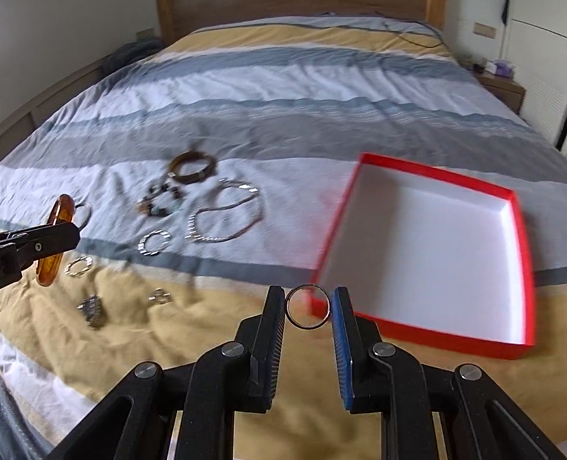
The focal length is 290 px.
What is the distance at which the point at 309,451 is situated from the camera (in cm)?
16.2

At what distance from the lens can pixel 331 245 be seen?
283 mm

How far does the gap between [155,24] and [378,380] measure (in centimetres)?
231.9

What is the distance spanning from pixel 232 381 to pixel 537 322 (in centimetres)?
29.3

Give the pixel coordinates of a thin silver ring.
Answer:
[308,307]

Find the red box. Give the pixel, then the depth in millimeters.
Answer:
(524, 259), 207 millimeters

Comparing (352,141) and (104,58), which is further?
(104,58)

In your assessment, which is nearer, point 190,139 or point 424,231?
point 424,231

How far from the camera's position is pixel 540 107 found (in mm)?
965

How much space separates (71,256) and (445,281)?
1.500 feet

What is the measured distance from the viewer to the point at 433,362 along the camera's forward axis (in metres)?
0.20

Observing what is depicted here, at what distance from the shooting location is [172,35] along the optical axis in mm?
1538

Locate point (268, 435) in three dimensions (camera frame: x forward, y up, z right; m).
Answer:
(0.173, -0.153, -0.015)

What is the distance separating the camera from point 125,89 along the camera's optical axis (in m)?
0.92

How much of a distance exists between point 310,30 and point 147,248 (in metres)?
1.31

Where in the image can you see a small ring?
(160, 296)

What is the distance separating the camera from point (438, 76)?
0.76m

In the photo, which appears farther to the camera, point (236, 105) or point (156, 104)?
point (156, 104)

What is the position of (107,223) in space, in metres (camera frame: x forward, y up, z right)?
(0.350, 0.008, -0.249)

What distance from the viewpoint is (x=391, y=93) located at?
593 mm

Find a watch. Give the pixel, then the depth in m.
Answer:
(91, 309), 0.254 m
